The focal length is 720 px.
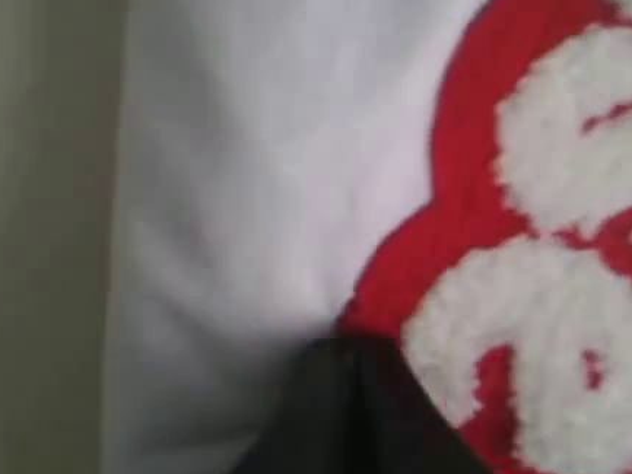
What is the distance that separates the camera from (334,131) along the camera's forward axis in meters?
0.105

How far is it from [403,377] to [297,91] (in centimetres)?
4.3

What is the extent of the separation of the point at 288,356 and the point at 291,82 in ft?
0.142

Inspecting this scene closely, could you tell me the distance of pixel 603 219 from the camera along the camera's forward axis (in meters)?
0.116

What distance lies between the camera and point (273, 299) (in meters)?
0.111

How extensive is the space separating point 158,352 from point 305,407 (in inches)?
1.26

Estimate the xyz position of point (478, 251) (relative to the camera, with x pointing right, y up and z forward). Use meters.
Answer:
(0.027, -0.002, 0.117)

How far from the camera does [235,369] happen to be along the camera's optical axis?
0.380 feet

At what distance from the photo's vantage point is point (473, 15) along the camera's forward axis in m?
0.106

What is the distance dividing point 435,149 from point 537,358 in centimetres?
4.1

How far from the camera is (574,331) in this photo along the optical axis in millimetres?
122

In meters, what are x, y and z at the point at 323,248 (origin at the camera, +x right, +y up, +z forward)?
(0.001, -0.002, 0.111)

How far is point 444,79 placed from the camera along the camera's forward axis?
0.353 ft

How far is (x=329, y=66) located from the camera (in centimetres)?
10.2

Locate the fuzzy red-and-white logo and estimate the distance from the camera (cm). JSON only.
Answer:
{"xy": [587, 250], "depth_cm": 11.9}
